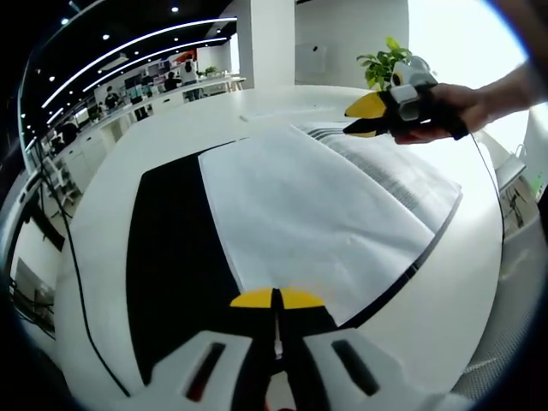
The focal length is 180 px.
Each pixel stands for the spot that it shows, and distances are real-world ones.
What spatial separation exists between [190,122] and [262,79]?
2.49 meters

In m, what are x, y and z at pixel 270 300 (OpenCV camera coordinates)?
(-0.003, 0.053, 0.091)

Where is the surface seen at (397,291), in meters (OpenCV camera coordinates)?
(0.101, 0.071, 0.112)

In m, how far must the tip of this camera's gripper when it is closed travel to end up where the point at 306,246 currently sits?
0.05

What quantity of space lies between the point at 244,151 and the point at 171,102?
6.968ft

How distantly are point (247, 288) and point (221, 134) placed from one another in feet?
1.05

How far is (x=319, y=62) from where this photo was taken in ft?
7.69

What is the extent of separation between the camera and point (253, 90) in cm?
80.7

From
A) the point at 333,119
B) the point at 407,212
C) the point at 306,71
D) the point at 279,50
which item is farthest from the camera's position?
the point at 306,71

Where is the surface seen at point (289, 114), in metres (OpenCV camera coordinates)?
(0.035, -0.237, 0.426)

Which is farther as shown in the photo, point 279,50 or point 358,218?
point 279,50

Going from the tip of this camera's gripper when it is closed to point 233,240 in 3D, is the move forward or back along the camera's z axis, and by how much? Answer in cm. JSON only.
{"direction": "forward", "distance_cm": 4.1}

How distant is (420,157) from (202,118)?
574 millimetres

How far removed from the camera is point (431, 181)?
0.20m

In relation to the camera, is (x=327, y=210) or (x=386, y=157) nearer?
(x=327, y=210)

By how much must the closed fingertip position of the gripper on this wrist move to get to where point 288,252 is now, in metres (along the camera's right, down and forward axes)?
(0.006, -0.020, 0.030)

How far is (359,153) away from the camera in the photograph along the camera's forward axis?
0.25 metres

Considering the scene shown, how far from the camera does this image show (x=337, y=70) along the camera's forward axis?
2.19 metres

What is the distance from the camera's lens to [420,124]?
0.16m

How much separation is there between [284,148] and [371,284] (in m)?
0.22

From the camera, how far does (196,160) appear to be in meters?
0.27

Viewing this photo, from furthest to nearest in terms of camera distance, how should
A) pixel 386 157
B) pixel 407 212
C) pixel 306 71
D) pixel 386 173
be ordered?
pixel 306 71, pixel 386 157, pixel 386 173, pixel 407 212

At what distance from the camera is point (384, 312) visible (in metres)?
0.10

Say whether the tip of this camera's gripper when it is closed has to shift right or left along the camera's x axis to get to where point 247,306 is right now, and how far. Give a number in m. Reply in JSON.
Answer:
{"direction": "left", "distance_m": 0.020}

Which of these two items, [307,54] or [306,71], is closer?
[307,54]

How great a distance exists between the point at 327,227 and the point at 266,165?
0.12 m

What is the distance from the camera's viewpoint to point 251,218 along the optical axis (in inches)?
6.85
